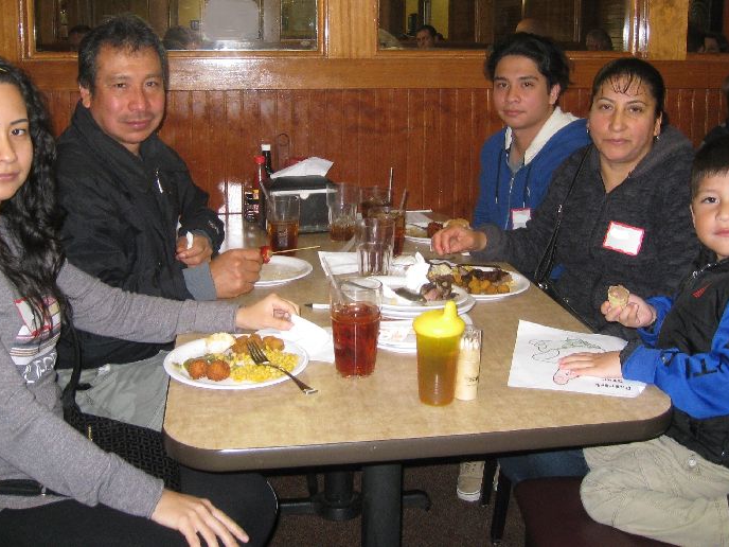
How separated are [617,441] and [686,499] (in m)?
0.42

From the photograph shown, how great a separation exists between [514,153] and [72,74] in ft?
6.94

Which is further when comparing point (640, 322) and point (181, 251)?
point (181, 251)

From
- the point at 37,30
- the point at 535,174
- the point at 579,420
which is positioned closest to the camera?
the point at 579,420

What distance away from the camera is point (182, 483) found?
1.78 metres

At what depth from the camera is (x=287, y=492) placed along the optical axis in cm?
298

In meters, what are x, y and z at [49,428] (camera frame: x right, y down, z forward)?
(-0.56, 0.28, 1.36)

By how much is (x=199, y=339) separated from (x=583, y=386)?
839 mm

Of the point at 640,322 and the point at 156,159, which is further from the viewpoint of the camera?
the point at 156,159

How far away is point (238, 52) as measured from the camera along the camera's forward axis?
3.74m

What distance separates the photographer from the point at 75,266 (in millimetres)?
1975

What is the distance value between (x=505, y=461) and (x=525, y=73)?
167cm

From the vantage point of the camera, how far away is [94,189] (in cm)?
218

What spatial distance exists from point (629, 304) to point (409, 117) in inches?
90.4

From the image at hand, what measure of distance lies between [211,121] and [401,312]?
2238 millimetres

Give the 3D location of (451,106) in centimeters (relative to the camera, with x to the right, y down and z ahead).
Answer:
(45, -86, 400)

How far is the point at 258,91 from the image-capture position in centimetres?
380

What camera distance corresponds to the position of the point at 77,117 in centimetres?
232

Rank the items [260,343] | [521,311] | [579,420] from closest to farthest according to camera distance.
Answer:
[579,420] → [260,343] → [521,311]

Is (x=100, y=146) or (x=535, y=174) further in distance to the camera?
(x=535, y=174)

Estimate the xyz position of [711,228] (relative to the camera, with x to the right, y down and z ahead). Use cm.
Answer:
(79, -10, 178)

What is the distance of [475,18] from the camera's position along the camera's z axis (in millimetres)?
6220

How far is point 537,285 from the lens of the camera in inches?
97.3
